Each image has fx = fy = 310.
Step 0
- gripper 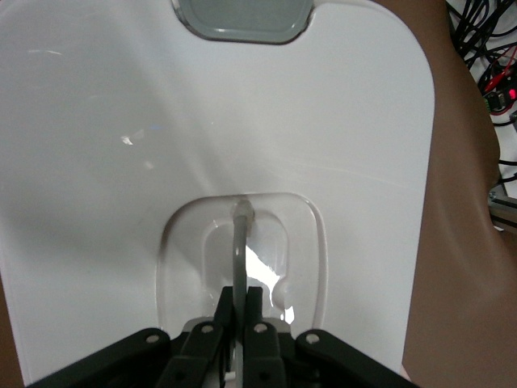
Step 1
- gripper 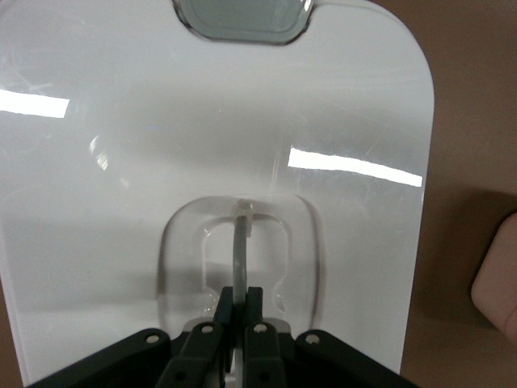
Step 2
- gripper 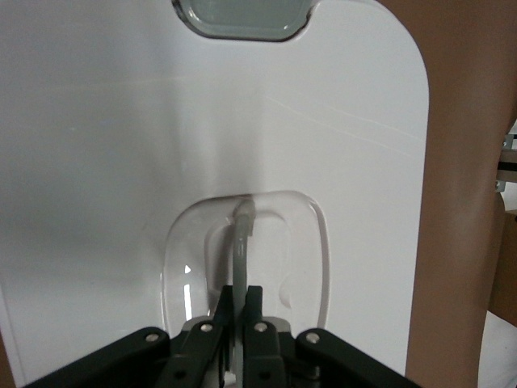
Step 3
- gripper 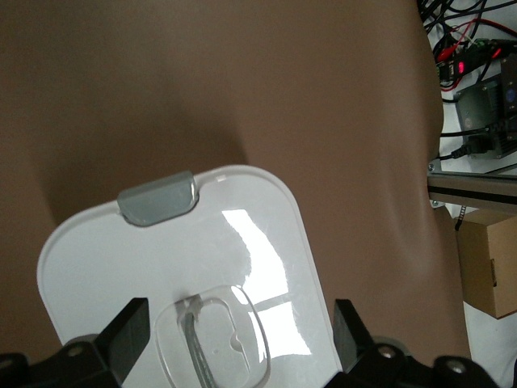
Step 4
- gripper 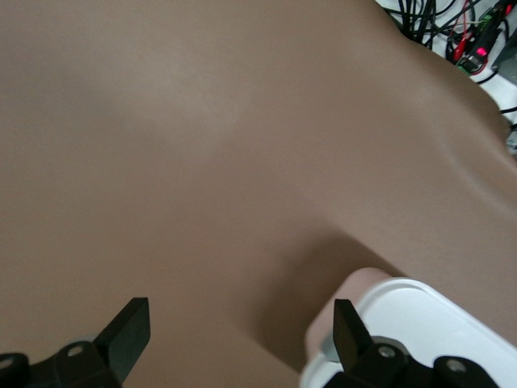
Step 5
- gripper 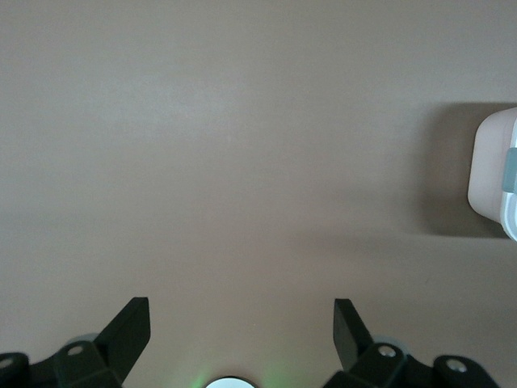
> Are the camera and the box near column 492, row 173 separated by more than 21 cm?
Yes
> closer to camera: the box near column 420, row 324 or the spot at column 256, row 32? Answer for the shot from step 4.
The box near column 420, row 324
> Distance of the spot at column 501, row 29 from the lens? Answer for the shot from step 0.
About 47.9 cm
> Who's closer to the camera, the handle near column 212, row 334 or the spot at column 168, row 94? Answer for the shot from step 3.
The handle near column 212, row 334
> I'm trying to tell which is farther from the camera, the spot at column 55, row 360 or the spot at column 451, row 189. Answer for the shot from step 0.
The spot at column 451, row 189
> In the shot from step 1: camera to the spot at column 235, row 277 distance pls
About 14.1 cm
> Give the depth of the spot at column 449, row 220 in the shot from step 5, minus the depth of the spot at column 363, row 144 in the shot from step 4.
8.2 cm
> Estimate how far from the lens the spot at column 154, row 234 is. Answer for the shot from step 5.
About 64.3 cm
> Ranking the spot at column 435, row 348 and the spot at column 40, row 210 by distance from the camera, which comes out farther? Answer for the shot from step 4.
The spot at column 40, row 210
